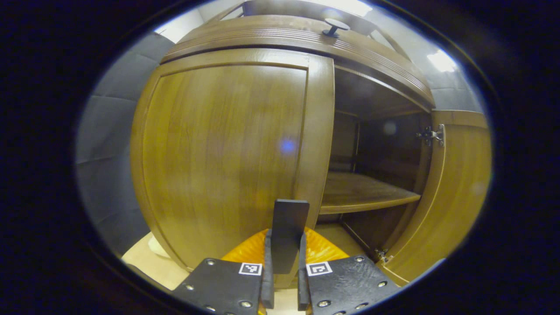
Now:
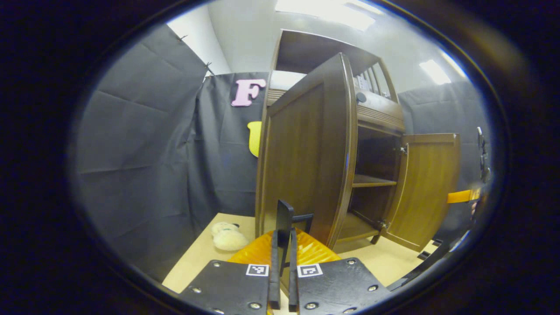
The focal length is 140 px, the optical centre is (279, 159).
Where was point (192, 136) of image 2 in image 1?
hidden
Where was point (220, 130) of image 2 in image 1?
hidden
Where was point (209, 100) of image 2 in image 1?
hidden
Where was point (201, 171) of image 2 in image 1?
hidden
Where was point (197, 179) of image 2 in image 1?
hidden
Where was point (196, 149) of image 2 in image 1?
hidden
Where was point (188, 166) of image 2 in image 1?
hidden
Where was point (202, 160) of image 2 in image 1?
hidden
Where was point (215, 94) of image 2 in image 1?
hidden
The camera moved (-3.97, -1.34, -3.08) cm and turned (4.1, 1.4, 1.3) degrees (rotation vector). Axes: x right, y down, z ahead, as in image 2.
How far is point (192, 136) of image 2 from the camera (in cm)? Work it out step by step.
In image 1: hidden, so can't triangulate
Estimated depth: about 80.9 cm
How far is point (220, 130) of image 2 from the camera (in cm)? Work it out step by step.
In image 1: hidden, so can't triangulate
Estimated depth: about 85.2 cm
